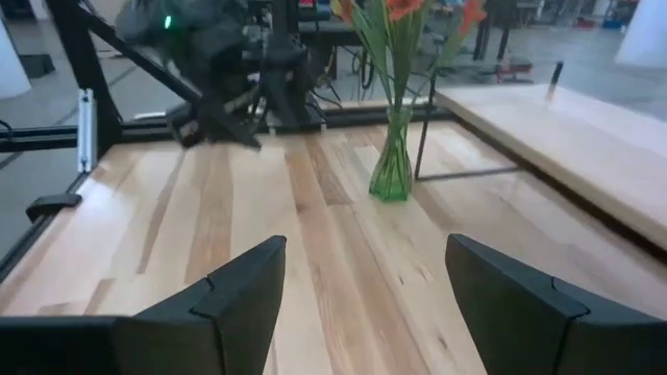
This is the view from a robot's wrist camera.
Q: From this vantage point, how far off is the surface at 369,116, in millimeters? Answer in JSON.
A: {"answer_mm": 761}
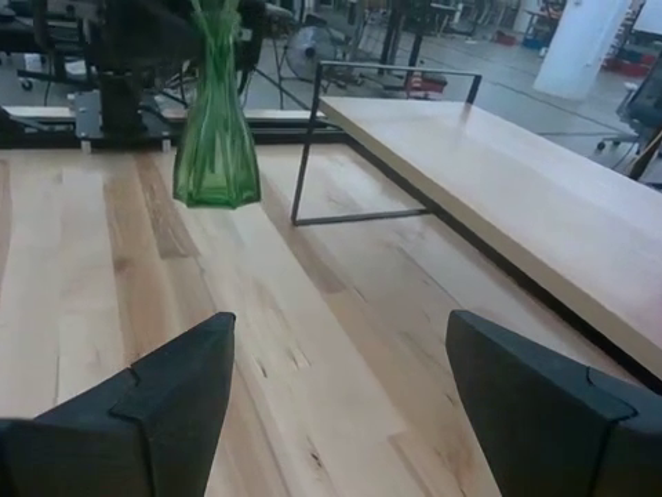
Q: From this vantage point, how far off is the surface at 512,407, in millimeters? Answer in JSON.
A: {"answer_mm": 82}
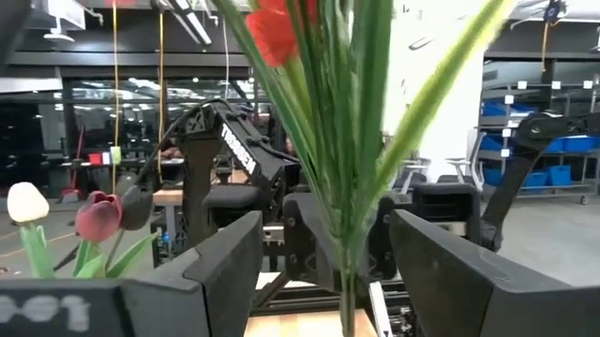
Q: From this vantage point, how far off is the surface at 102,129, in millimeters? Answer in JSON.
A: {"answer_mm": 4454}
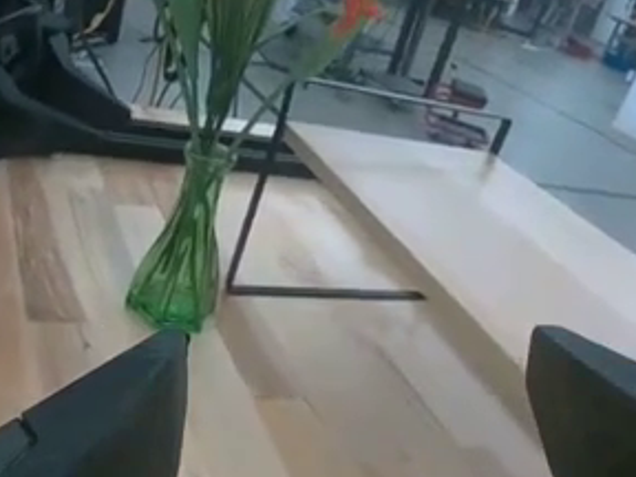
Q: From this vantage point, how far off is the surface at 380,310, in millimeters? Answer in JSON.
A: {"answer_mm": 625}
